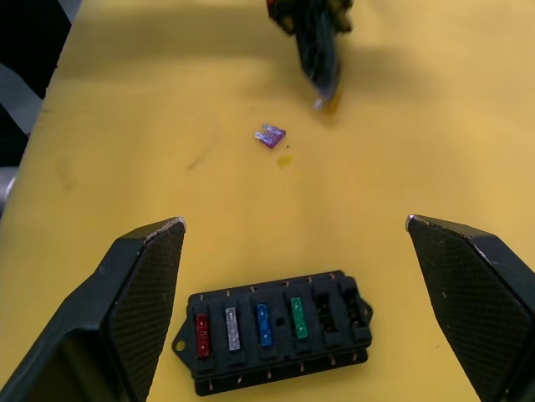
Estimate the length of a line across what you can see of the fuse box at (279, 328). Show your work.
Physical size ≈ 11.2 cm
Edge pixels: (174, 350), (371, 309)
Size in pixels = √((371 − 174)² + (350 − 309)²) = 201 px
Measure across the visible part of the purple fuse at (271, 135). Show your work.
Physical size ≈ 1.7 cm
Edge pixels: (262, 128), (279, 141)
Size in pixels = √((279 − 262)² + (141 − 128)²) = 21 px
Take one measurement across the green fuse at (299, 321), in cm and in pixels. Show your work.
Physical size ≈ 1.9 cm
Edge pixels: (295, 297), (303, 338)
Size in pixels = √((303 − 295)² + (338 − 297)²) = 42 px
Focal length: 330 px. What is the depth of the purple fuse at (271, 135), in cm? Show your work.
Depth = focal length × physical size ÷ size in pixels = 330 × 1.7 ÷ 21 = 26.7 cm
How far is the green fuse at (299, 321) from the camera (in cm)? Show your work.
Depth = focal length × physical size ÷ size in pixels = 330 × 1.9 ÷ 42 = 14.9 cm
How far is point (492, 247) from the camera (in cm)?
7.1
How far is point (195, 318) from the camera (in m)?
0.16
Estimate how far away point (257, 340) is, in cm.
15.5
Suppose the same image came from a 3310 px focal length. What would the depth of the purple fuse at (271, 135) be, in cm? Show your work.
Depth = focal length × physical size ÷ size in pixels = 3310 × 1.7 ÷ 21 = 268.0 cm
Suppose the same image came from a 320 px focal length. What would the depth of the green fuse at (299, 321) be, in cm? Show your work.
Depth = focal length × physical size ÷ size in pixels = 320 × 1.9 ÷ 42 = 14.5 cm
